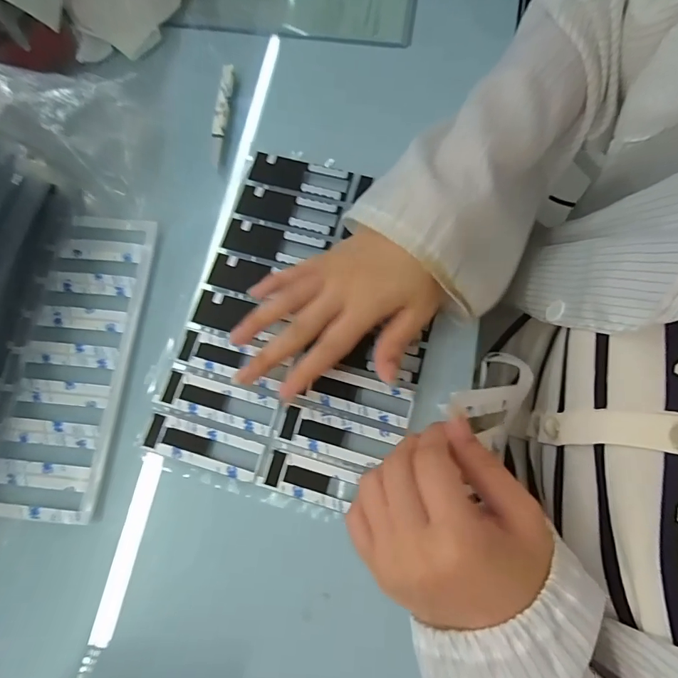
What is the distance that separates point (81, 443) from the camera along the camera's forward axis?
296 millimetres

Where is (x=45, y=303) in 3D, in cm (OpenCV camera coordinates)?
(-23.1, -2.8, 32.5)

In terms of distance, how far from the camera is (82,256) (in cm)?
33.5

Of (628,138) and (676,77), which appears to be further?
(628,138)

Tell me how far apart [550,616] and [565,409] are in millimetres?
136

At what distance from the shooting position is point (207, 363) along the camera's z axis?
309mm

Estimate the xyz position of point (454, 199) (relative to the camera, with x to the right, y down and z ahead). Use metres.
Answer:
(0.072, -0.086, 0.256)

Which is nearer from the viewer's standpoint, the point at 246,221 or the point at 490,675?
the point at 490,675

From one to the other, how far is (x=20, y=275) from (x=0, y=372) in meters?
0.08

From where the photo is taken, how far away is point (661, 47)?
0.24 metres

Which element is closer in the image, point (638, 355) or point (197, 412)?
point (638, 355)

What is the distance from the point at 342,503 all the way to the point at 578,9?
1.180ft

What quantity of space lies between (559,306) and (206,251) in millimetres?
277

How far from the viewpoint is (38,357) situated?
0.31 metres

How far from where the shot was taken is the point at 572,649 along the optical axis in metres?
0.18

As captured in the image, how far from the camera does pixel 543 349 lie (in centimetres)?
34.3

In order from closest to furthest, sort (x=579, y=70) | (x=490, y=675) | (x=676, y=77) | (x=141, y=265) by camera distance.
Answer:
(x=490, y=675)
(x=676, y=77)
(x=579, y=70)
(x=141, y=265)

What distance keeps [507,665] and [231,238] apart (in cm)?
31.7

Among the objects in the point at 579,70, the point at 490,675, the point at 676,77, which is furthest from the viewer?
the point at 579,70

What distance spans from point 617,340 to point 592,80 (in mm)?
181

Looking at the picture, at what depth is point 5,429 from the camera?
0.990 ft

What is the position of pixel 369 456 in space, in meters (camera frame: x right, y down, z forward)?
(0.021, 0.082, 0.287)

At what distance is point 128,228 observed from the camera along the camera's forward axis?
1.112 ft
